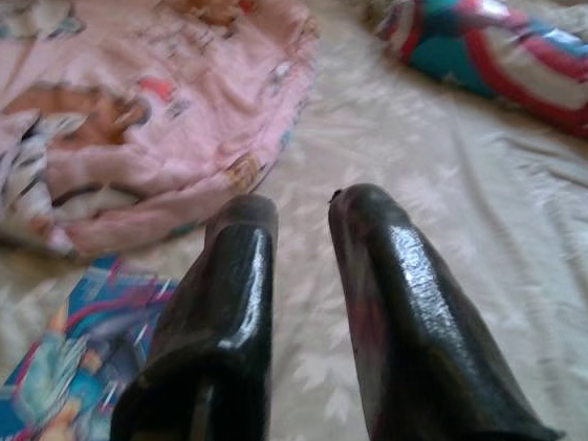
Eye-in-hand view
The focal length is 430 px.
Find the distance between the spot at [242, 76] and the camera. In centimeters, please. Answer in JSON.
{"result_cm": 67.0}
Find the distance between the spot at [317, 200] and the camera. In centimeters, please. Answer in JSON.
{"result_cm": 52.3}
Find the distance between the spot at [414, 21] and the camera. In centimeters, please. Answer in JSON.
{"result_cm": 84.0}
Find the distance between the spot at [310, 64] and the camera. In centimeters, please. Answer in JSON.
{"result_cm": 76.5}
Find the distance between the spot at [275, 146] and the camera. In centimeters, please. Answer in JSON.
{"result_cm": 56.4}
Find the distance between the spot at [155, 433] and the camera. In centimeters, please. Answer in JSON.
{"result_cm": 6.3}
